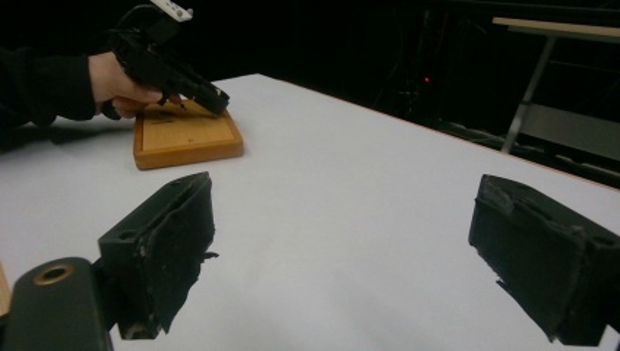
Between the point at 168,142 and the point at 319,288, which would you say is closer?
the point at 319,288

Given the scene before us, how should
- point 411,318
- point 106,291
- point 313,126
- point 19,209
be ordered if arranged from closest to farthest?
point 106,291
point 411,318
point 19,209
point 313,126

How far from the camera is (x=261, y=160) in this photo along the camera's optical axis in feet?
1.27

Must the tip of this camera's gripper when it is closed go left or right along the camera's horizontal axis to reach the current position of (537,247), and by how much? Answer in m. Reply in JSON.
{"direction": "right", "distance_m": 0.042}

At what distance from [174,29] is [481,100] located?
1.97 m

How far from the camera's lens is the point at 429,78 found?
223.3 cm

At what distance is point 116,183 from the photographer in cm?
32.7

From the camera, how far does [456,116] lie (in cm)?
201.9

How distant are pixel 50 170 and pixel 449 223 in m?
0.42

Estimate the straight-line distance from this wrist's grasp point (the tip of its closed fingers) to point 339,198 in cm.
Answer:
21.7

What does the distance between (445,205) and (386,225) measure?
0.08m

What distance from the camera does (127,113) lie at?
40.7 cm

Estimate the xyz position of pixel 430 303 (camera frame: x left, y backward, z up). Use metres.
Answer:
(-0.085, -0.222, -0.090)

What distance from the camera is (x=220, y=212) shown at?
297 mm

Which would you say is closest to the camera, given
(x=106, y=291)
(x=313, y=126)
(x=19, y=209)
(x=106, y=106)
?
(x=106, y=291)

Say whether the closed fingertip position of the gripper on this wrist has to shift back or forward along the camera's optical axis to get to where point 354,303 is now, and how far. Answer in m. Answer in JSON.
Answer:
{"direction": "forward", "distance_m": 0.107}

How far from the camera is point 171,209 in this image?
72 mm

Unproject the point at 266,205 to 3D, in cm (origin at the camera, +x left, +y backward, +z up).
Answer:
(4.1, -30.9, -2.9)

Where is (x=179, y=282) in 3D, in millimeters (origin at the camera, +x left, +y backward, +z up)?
(31, -74, -25)

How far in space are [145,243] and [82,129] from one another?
471mm

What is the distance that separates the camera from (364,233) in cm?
28.2

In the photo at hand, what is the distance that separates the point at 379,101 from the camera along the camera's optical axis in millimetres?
1779

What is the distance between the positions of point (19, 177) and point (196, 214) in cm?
36.4

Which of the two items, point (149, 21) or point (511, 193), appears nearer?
point (511, 193)

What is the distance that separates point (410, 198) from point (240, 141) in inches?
8.05

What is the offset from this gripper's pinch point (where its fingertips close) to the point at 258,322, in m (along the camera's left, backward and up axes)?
(0.042, -0.091, -0.088)
